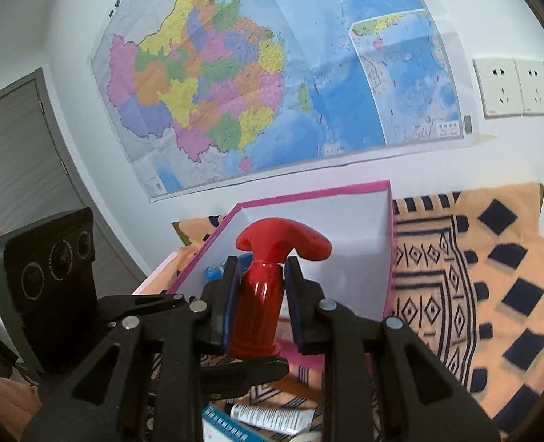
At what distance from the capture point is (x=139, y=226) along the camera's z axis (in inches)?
39.63

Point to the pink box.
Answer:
(388, 241)

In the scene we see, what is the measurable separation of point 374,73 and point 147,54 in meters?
0.498

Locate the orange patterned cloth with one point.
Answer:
(506, 270)

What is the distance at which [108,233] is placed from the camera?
119.0cm

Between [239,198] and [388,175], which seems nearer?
[388,175]

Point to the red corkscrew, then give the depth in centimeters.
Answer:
(266,288), 11.0 centimeters

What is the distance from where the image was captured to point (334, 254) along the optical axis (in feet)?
1.216

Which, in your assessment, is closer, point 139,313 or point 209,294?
point 209,294

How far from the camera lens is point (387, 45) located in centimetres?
19.9

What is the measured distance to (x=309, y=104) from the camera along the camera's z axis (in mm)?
311

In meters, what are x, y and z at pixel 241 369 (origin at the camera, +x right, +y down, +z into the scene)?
(-0.013, 0.070, 0.087)

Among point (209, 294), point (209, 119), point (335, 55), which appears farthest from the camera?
point (209, 119)

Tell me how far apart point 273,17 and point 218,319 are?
380mm

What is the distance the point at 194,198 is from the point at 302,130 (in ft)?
1.270

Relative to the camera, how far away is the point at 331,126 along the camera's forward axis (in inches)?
12.52

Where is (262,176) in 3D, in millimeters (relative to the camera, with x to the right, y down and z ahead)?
(-20, -89, 446)

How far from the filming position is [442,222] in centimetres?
28.0

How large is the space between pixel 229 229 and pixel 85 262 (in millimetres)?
319

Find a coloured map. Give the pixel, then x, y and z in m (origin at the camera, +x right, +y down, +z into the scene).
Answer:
(252, 88), at (-0.032, -0.226, 0.332)

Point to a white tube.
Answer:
(270, 417)

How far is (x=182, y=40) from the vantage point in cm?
31.2
